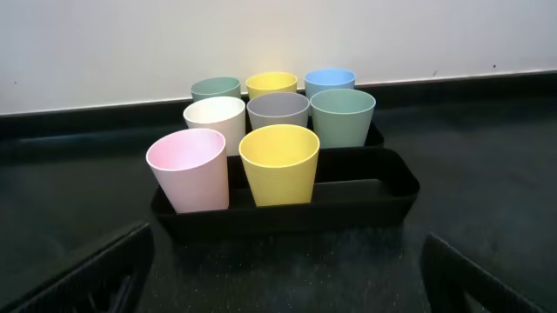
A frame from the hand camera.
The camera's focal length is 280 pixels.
1. In the robot's view, is the pink cup at 186,155 narrower than 3 centimetres? Yes or no?
no
2. Can you confirm whether the yellow cup at 279,147 is wider than 7.7 centimetres? Yes or no?
no
3. With the yellow cup at 279,147 as the goal, is the required motion of the pink cup at 186,155 to the left or to the right in the image?
right
4. Which way, left or right, should the pink cup at 186,155 be dragged across the image to reach the black tray at 366,188?
right
